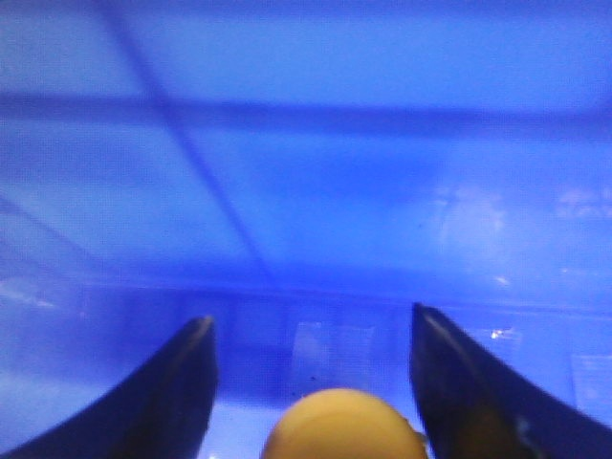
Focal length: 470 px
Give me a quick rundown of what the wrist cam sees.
The view is mostly a smooth, shiny blue surface with darker bands across it, like the inside of a plastic container. A rounded orange-yellow object sits at the bottom edge, between two dark, blurry gripper fingers. A few light reflections show on the blue surface.

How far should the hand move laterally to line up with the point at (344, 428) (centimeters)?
right 0.6

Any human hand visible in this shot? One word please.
No

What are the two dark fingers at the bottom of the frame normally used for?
They're normally used to grasp and hold objects.

